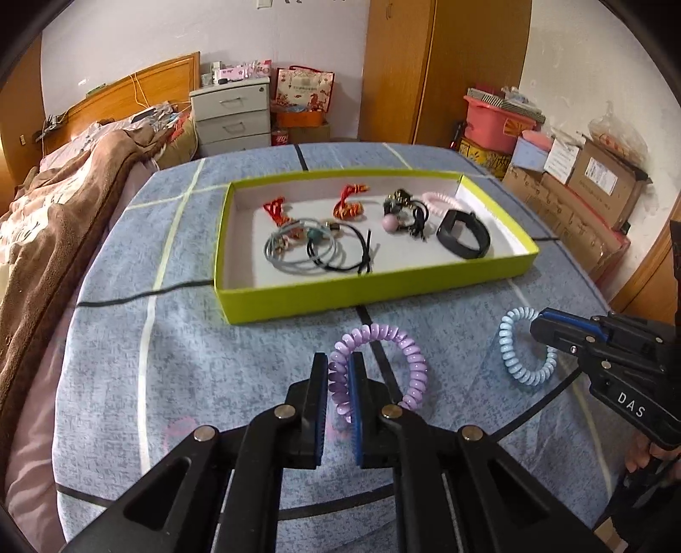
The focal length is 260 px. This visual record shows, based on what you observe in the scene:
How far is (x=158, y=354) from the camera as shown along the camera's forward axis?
0.14 metres

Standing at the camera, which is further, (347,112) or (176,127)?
(347,112)

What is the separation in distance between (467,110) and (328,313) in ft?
3.95

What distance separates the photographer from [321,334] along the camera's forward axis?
16.4cm

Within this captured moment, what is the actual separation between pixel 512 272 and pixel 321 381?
20.5 centimetres

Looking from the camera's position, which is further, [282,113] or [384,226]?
[282,113]

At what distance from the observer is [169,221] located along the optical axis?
23.5 cm

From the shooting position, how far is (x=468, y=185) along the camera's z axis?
27.5 centimetres

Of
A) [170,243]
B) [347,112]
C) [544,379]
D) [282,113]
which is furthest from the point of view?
[347,112]

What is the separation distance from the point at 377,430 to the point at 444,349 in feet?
0.35

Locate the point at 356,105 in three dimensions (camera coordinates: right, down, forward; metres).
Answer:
(0.137, -1.288, 1.460)

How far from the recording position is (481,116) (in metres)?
0.77

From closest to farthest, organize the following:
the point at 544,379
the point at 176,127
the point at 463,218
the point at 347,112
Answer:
the point at 544,379 < the point at 463,218 < the point at 176,127 < the point at 347,112

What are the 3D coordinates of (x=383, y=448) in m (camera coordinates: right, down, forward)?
(0.014, 0.045, 0.065)

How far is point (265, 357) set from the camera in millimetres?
152

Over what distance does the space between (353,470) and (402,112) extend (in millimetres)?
1292

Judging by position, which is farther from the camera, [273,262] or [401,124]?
[401,124]

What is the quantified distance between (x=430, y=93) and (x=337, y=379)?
1.16 metres

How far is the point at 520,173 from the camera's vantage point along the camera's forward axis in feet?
1.91

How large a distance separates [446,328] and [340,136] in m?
1.85

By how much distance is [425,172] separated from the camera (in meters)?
0.27

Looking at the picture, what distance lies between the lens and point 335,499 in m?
0.10

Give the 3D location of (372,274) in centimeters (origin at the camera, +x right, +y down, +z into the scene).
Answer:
(2.1, -1.1, 15.6)
